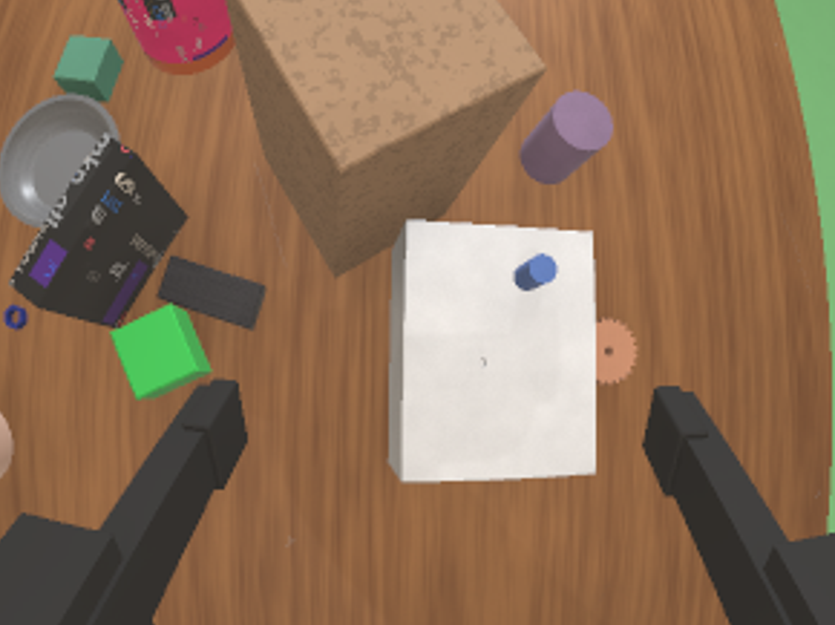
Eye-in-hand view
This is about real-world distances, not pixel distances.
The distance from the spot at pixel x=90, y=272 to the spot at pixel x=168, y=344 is 54 mm.
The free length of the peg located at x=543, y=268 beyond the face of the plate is 23 mm.
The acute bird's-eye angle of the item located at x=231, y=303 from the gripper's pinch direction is 15 deg.
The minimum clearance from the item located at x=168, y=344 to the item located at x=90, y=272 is 9 mm.
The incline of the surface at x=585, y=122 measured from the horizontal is 0 deg.
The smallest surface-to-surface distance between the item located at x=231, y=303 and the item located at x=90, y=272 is 8 mm.
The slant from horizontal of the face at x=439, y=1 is 0 deg.
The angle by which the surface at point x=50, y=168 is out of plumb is 89 deg.
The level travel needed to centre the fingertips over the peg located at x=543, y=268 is 85 mm.
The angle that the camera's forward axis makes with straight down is 10 deg.
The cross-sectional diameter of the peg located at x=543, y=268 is 13 mm.
